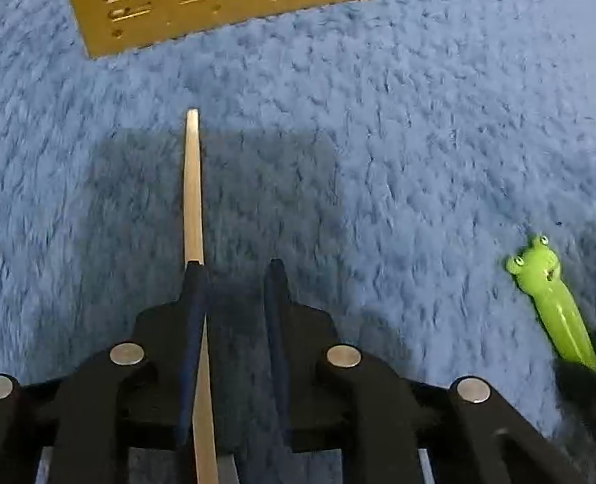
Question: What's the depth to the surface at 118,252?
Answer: About 13.9 centimeters

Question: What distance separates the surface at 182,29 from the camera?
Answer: About 17.2 centimeters

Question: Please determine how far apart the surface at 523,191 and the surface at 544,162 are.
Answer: About 2.3 centimeters

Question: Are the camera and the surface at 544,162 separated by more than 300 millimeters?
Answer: No

